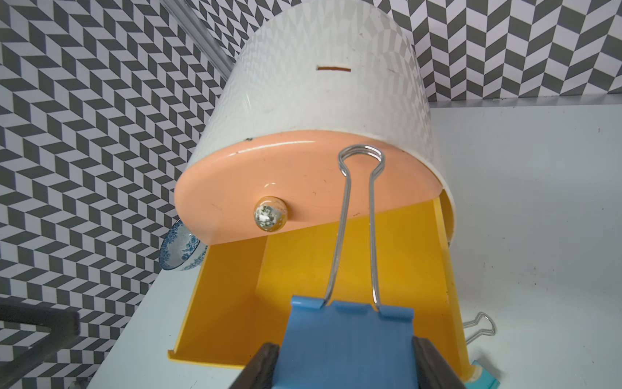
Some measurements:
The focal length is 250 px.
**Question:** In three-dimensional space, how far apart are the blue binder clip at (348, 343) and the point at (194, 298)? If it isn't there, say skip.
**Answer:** 18.7cm.

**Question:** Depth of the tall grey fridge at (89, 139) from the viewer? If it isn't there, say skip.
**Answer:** skip

